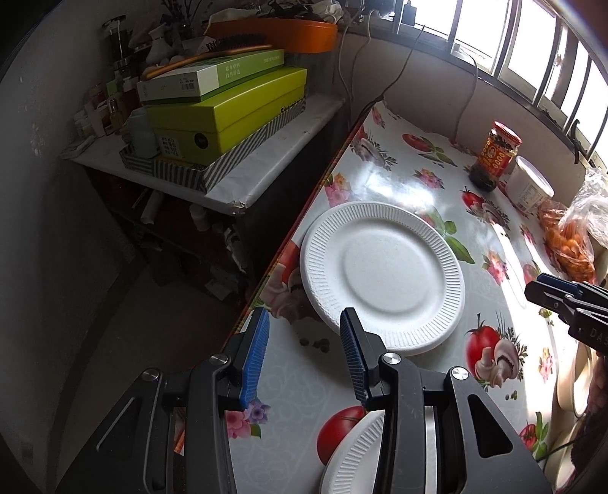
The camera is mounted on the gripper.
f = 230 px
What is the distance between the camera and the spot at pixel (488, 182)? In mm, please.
About 326 millimetres from the camera.
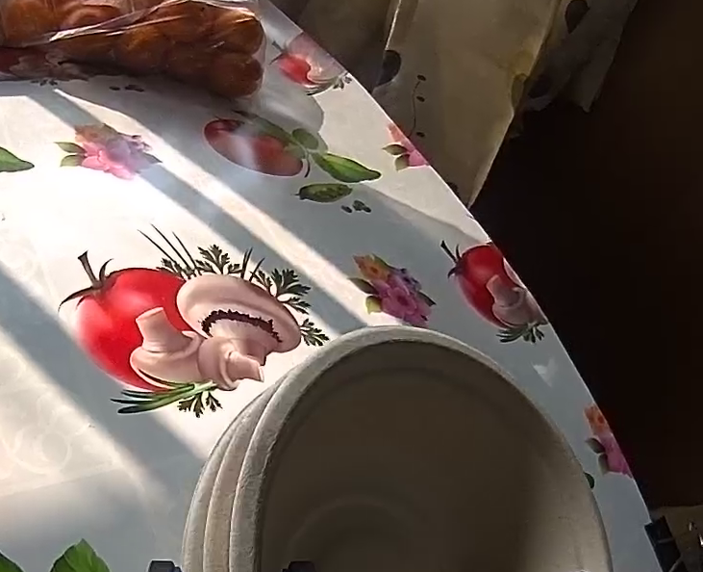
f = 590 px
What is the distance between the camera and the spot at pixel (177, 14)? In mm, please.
About 376 millimetres from the camera.
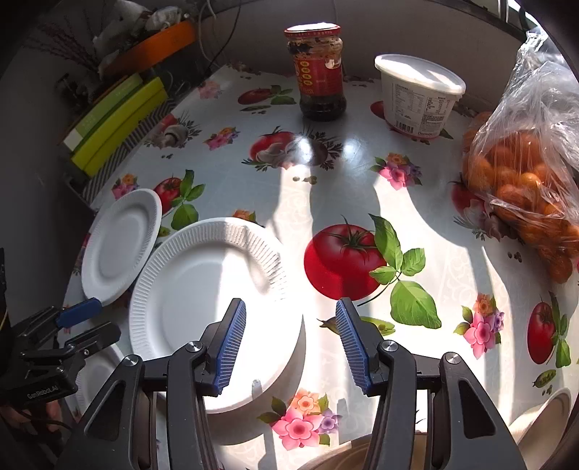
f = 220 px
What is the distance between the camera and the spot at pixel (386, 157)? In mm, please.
About 221 millimetres from the camera.
